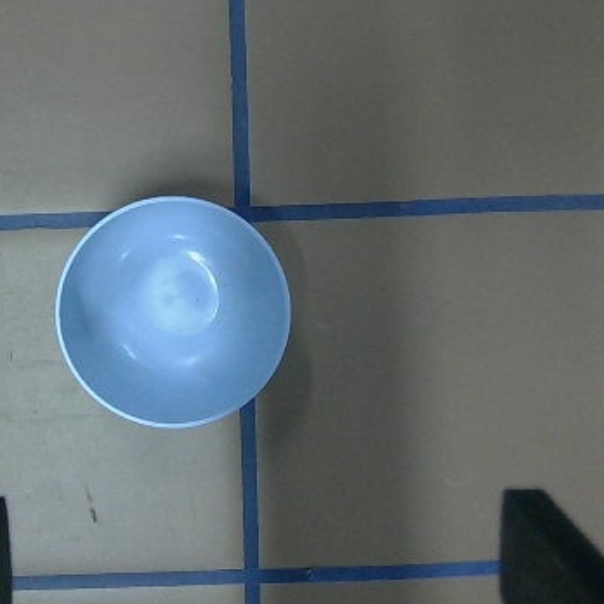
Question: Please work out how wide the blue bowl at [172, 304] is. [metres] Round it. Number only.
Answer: 0.14

